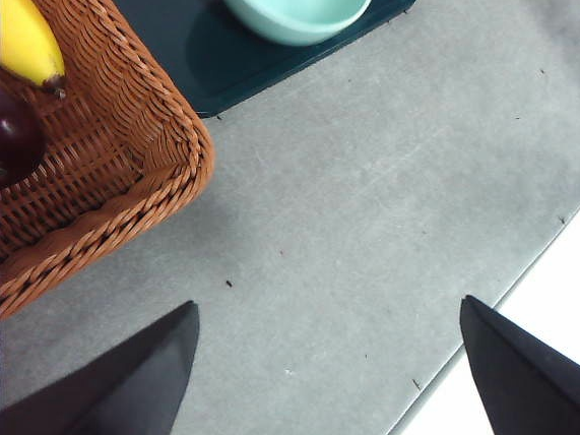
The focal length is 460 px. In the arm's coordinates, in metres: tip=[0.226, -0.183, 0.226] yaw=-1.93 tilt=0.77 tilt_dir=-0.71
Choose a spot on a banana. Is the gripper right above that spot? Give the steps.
Banana: pixel (29, 50)
Spot straight below the gripper: (235, 348)
Gap right in the image ≈ -0.134 m
Gap up in the image ≈ 0.154 m
Image right, in the arm's axes = (cos(yaw), sin(yaw)) = (cos(-1.93), sin(-1.93)) = (-0.352, -0.936)
Image up, in the arm's axes = (-sin(yaw), cos(yaw)) = (0.936, -0.352)
Move = gap right · image right + gap up · image up = -0.134 · (-0.352, -0.936) + 0.154 · (0.936, -0.352) = (0.191, 0.071) m
New position = tip + move = (0.226, -0.183) + (0.191, 0.071) = (0.417, -0.112) m
Length of the move = √(0.191² + 0.071²) = 0.204 m
Lined up (within 0.02 m)? 0.204 ≥ 0.02, so no
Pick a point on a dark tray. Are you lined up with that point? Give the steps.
Dark tray: pixel (216, 62)
Spot straight below the gripper: (235, 348)
Gap right in the image ≈ -0.031 m
Gap up in the image ≈ 0.205 m
Image right, in the arm's axes = (cos(yaw), sin(yaw)) = (cos(-1.93), sin(-1.93)) = (-0.352, -0.936)
Image up, in the arm's axes = (-sin(yaw), cos(yaw)) = (0.936, -0.352)
Move = gap right · image right + gap up · image up = -0.031 · (-0.352, -0.936) + 0.205 · (0.936, -0.352) = (0.203, -0.043) m
New position = tip + move = (0.226, -0.183) + (0.203, -0.043) = (0.429, -0.226) m
Length of the move = √(0.203² + (-0.043)²) = 0.208 m
Lined up (within 0.02 m)? 0.208 ≥ 0.02, so no
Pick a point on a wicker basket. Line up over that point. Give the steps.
Wicker basket: pixel (131, 154)
Spot straight below the gripper: (235, 348)
Gap right in the image ≈ -0.079 m
Gap up in the image ≈ 0.119 m
Image right, in the arm's axes = (cos(yaw), sin(yaw)) = (cos(-1.93), sin(-1.93)) = (-0.352, -0.936)
Image up, in the arm's axes = (-sin(yaw), cos(yaw)) = (0.936, -0.352)
Move = gap right · image right + gap up · image up = -0.079 · (-0.352, -0.936) + 0.119 · (0.936, -0.352) = (0.139, 0.032) m
New position = tip + move = (0.226, -0.183) + (0.139, 0.032) = (0.365, -0.151) m
Length of the move = √(0.139² + 0.032²) = 0.143 m
Lined up before the move (within 0.02 m)? 0.143 ≥ 0.02, so no
